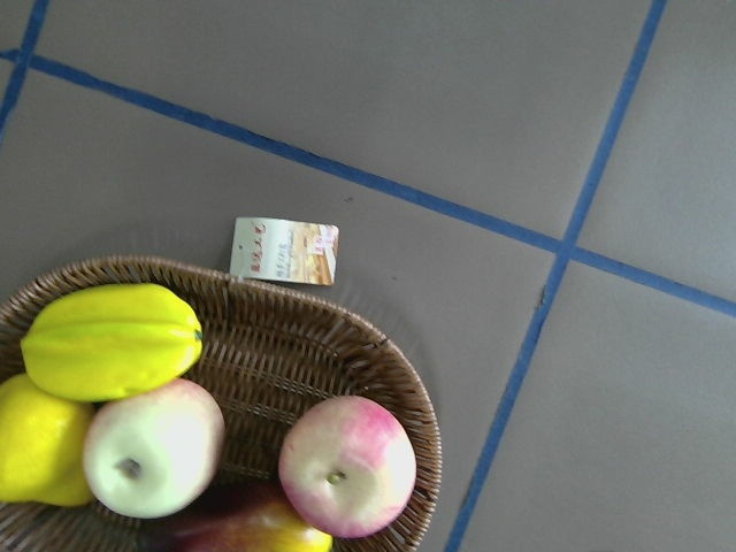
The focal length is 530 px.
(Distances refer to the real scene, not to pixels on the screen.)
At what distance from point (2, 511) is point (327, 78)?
356mm

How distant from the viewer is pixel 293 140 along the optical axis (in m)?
0.37

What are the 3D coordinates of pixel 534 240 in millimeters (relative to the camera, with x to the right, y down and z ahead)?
(119, -24, 384)

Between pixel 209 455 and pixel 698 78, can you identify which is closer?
pixel 209 455

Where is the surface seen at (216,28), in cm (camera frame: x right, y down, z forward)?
(-10.6, -17.0, 36.8)

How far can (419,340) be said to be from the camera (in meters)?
0.39

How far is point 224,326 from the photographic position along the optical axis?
0.37m

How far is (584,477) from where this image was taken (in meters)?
0.40

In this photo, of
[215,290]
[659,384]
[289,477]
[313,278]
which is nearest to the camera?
[289,477]

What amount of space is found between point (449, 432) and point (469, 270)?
12.0 centimetres

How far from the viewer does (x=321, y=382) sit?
37.5cm

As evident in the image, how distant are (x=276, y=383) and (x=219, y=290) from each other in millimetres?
79

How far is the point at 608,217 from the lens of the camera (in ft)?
1.26

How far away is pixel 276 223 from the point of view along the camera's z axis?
37.0 centimetres

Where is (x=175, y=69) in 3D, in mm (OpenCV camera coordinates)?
(-134, -142, 368)

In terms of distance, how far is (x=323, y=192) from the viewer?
377mm

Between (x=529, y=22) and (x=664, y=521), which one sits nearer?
(x=529, y=22)

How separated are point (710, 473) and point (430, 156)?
31.9 cm

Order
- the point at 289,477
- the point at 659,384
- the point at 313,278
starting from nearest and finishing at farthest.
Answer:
the point at 289,477 < the point at 313,278 < the point at 659,384

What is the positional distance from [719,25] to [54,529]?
1.899ft

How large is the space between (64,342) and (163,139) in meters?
0.15

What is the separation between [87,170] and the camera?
0.37 metres

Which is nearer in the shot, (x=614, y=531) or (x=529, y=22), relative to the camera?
(x=529, y=22)
